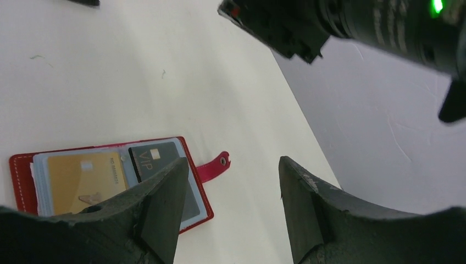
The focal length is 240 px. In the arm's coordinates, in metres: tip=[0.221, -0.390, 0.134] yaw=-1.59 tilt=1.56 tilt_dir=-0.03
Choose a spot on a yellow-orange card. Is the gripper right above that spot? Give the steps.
Yellow-orange card: pixel (88, 179)
Going straight down, the gripper lands at: (146, 215)
Offset right in the image ~ -0.059 m
Offset up in the image ~ 0.014 m
Image right, in the arm's axes = (cos(yaw), sin(yaw)) = (cos(-1.59), sin(-1.59)) = (-0.019, -1.000)
Image up, in the arm's axes = (-sin(yaw), cos(yaw)) = (1.000, -0.019)
Move = offset right * image right + offset up * image up = -0.059 * (-0.019, -1.000) + 0.014 * (1.000, -0.019) = (0.015, 0.059) m
Goal = tip + move = (0.221, -0.390) + (0.015, 0.059) = (0.236, -0.331) m
Distance to move = sqrt(0.015**2 + 0.059**2) = 0.061 m
Lined up (within 0.02 m)? 0.061 >= 0.02, so no
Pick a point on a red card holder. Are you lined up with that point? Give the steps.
Red card holder: pixel (212, 169)
Going straight down, the gripper lands at: (146, 215)
Offset right in the image ~ 0.062 m
Offset up in the image ~ 0.067 m
Image right, in the arm's axes = (cos(yaw), sin(yaw)) = (cos(-1.59), sin(-1.59)) = (-0.019, -1.000)
Image up, in the arm's axes = (-sin(yaw), cos(yaw)) = (1.000, -0.019)
Move = offset right * image right + offset up * image up = 0.062 * (-0.019, -1.000) + 0.067 * (1.000, -0.019) = (0.066, -0.063) m
Goal = tip + move = (0.221, -0.390) + (0.066, -0.063) = (0.287, -0.453) m
Distance to move = sqrt(0.066**2 + (-0.063)**2) = 0.091 m
Lined up (within 0.02 m)? 0.091 >= 0.02, so no
